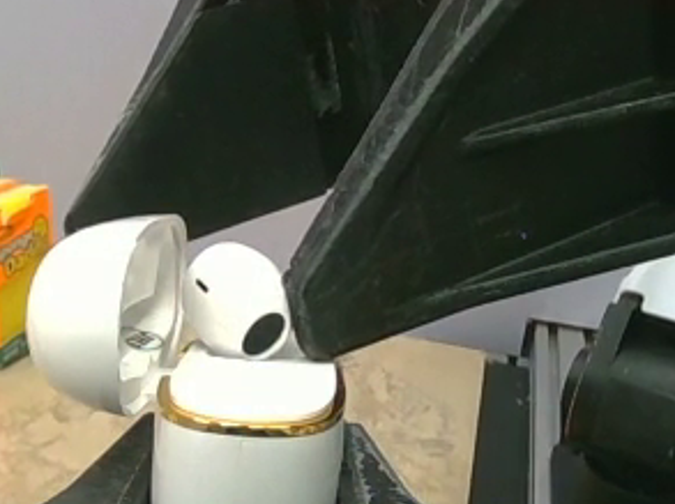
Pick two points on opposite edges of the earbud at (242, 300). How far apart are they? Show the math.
True span ≈ 1.4 cm
Opposite edges: (185, 300), (286, 300)
Span in pixels = 286 - 185 = 101 px
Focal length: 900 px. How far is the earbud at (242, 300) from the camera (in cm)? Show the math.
Distance = focal length * true span / span in pixels = 900 * 1.4 / 101 = 12.5 cm
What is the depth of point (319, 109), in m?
0.218
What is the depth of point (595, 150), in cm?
14.2
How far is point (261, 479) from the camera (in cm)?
9.5
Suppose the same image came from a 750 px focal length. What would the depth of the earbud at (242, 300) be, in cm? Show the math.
Distance = focal length * true span / span in pixels = 750 * 1.4 / 101 = 10.4 cm
